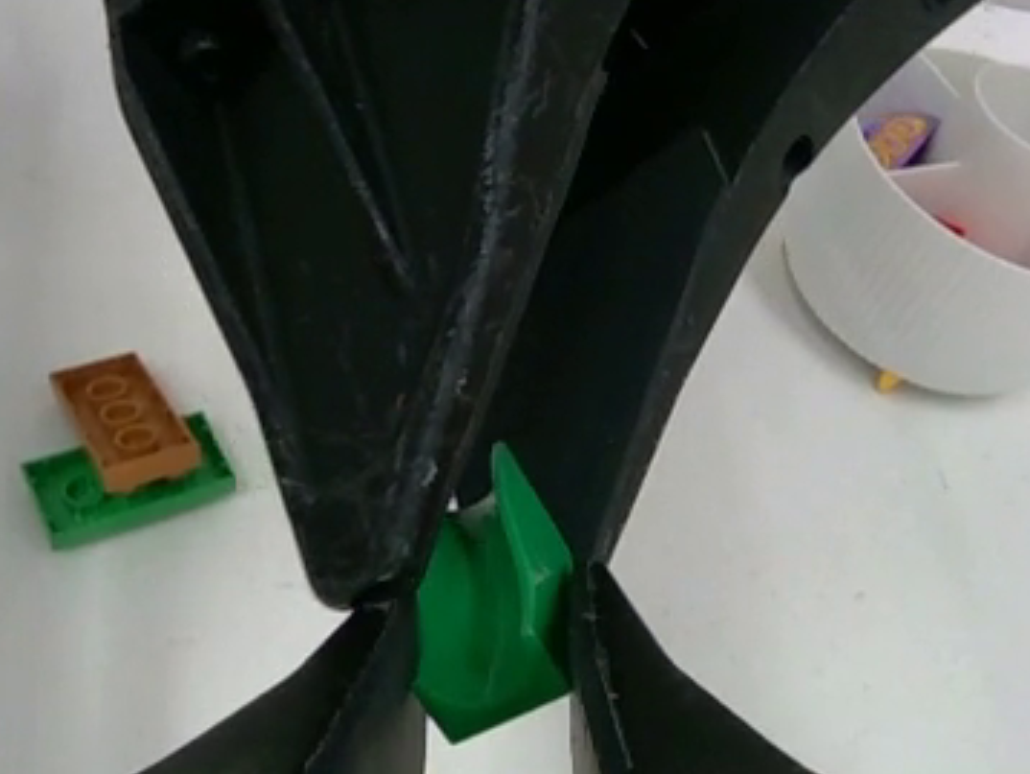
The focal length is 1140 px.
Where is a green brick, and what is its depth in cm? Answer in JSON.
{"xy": [79, 510], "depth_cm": 37.2}
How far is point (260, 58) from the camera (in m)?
0.149
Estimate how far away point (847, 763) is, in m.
0.401
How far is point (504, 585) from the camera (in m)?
0.133
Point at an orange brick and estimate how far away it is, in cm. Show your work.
Pixel: (136, 438)
Edges: (84, 440), (164, 401)
Size in the image = sqrt((164 - 84)^2 + (440 - 401)^2) = 89 px
Real size: about 3.0 cm
Distance from the camera = focal length * real size / size in the image = 1140 * 3.0 / 89 = 38.4 cm
